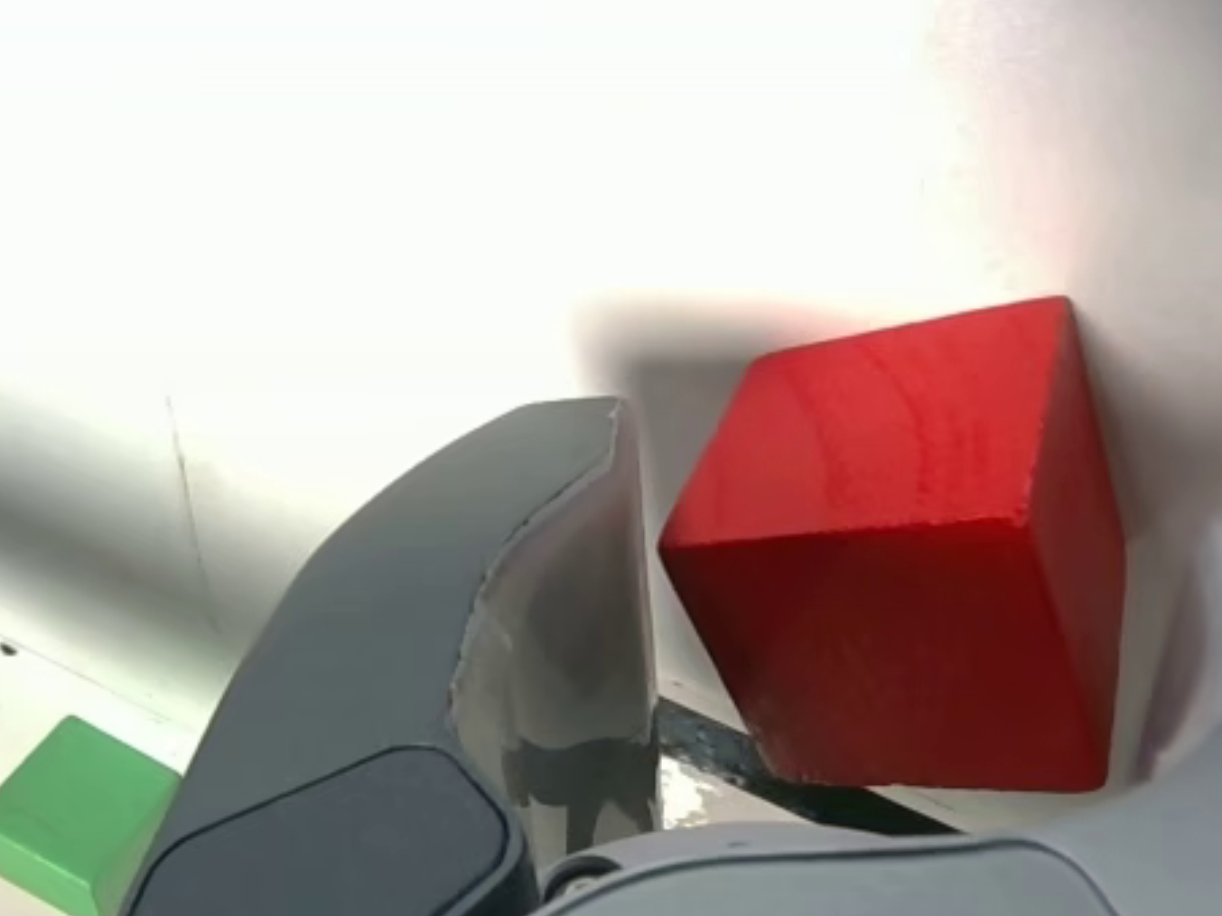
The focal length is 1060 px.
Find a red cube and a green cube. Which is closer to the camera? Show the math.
Red cube: at (917, 546), depth: about 9.9 cm
Green cube: at (77, 814), depth: about 30.3 cm
Depths: 9.9 < 30.3
Answer: red cube
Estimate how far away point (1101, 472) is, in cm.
12.5
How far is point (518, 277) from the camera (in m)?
0.148
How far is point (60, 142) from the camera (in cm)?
16.5
